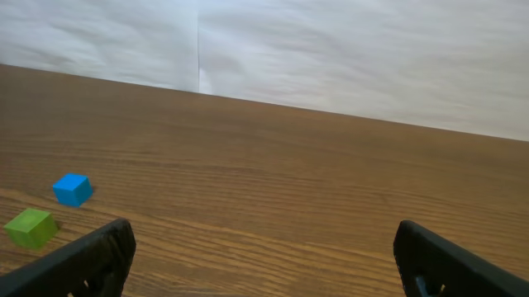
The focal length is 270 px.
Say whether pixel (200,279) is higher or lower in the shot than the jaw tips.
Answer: Lower.
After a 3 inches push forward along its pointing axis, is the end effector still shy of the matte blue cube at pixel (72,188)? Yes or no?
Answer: Yes.
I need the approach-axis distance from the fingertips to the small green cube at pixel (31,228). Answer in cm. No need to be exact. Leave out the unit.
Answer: 11
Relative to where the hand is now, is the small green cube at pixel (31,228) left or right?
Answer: left
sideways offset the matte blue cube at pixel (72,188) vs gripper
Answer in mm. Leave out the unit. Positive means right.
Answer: -225
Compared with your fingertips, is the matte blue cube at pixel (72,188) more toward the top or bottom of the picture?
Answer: Top.
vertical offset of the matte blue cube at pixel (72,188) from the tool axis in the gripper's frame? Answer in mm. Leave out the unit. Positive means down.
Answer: 112
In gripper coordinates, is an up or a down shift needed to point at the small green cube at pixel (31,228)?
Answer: down
